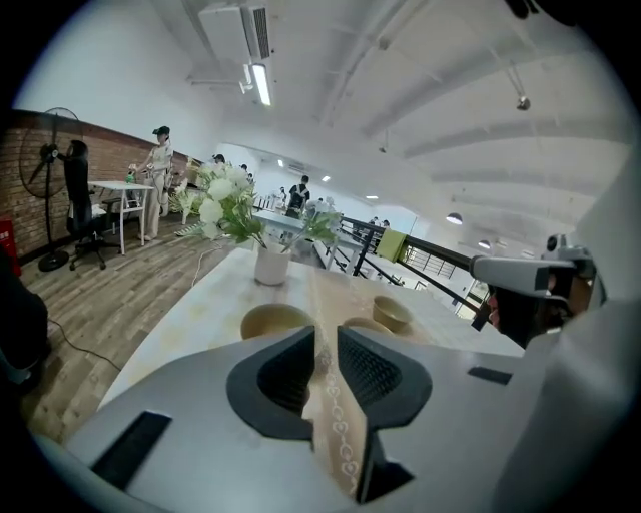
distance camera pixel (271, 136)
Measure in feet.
11

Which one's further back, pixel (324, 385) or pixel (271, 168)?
pixel (271, 168)

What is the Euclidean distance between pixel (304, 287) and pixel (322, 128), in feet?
15

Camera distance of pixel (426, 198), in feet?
14

